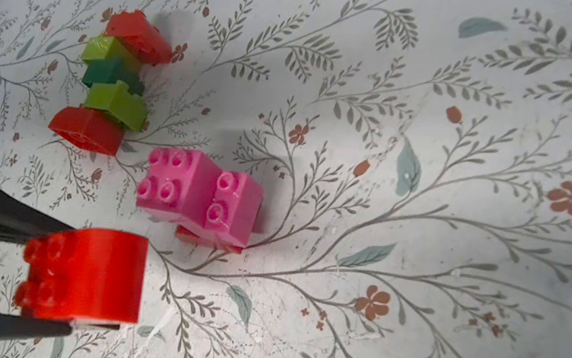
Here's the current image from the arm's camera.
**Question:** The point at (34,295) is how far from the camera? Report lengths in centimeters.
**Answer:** 16.8 cm

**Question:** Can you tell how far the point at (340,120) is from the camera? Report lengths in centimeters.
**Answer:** 26.0 cm

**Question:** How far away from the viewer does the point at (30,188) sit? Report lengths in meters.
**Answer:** 0.377 m

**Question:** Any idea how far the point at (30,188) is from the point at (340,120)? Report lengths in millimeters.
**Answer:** 285 mm

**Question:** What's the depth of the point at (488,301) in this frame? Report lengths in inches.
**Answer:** 7.2 in

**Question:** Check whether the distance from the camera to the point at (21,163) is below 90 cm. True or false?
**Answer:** true

